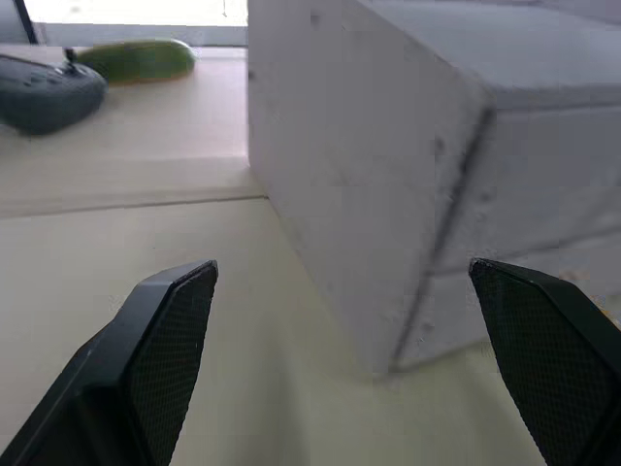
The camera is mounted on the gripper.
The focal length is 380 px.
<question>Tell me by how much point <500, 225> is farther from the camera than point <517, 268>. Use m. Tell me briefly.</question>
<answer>Point <500, 225> is 0.023 m farther back.</answer>
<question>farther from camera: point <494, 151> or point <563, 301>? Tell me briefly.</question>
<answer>Probably point <494, 151>.</answer>
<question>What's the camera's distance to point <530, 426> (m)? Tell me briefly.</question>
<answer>About 0.075 m from the camera.</answer>
